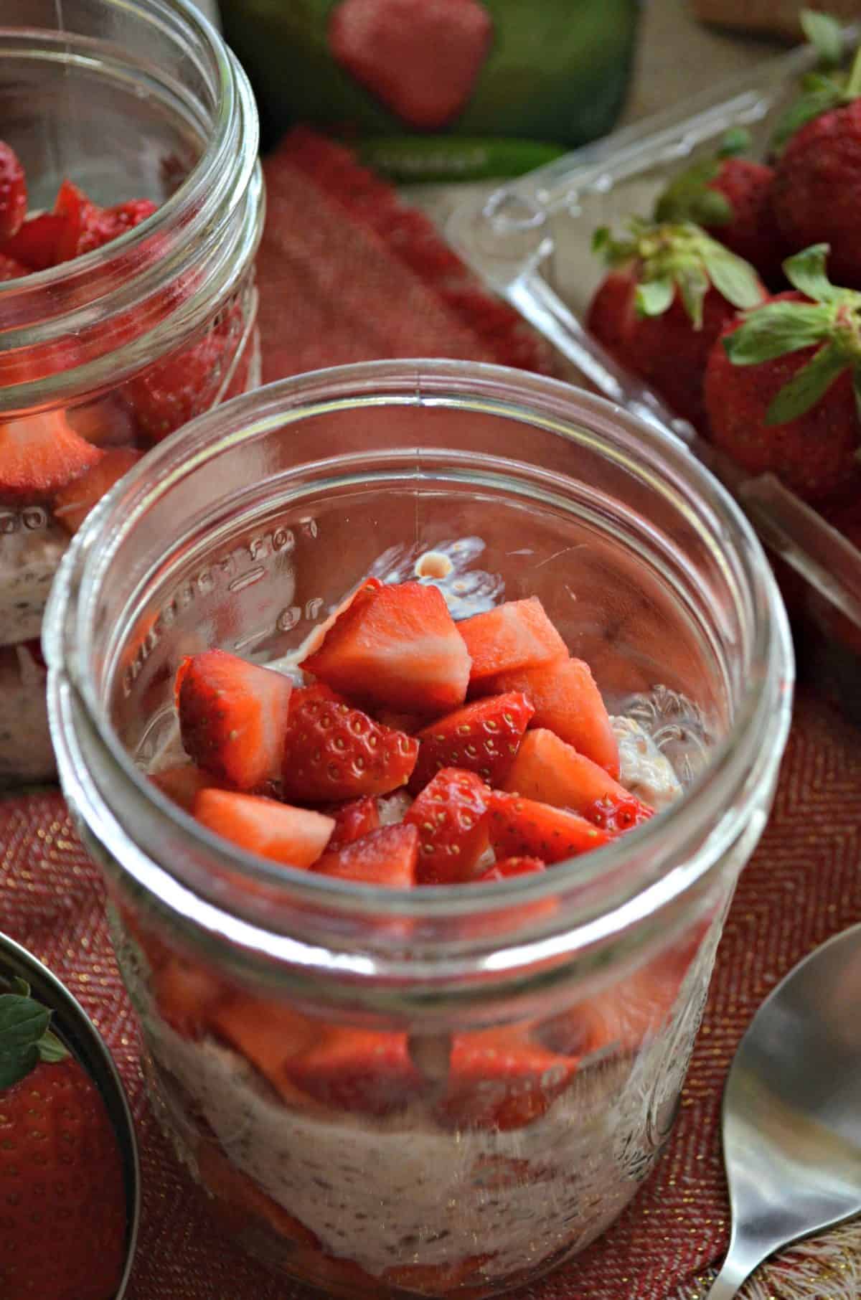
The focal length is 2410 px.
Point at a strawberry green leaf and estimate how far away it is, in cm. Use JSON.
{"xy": [777, 331], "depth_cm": 37.3}
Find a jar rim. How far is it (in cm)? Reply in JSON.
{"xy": [570, 880], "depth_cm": 26.1}
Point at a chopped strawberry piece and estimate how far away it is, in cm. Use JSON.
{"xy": [395, 651], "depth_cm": 31.5}
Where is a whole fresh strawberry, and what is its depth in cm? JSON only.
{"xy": [667, 305], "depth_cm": 39.8}
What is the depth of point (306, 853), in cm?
29.3
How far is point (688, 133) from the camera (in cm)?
44.5
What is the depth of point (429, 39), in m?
0.464
